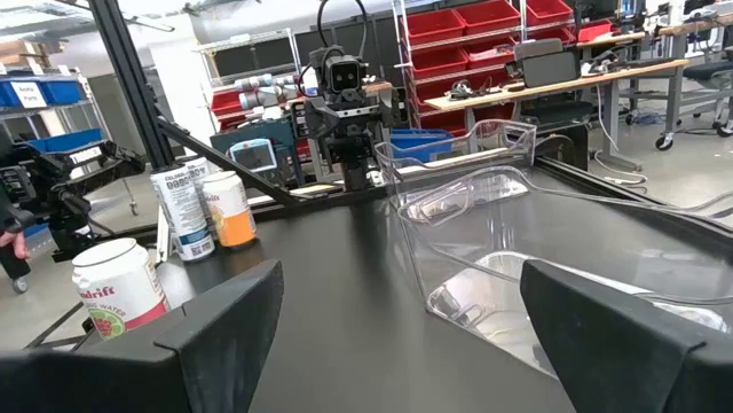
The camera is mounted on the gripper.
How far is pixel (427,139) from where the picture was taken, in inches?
around 85.0 in

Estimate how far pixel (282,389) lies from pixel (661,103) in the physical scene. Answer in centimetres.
around 395.3 cm

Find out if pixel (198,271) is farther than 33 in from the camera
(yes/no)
no

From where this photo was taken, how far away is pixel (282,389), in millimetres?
around 315 mm

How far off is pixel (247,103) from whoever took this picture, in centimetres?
around 251.0 cm

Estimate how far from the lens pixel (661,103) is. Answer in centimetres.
around 313.8 cm

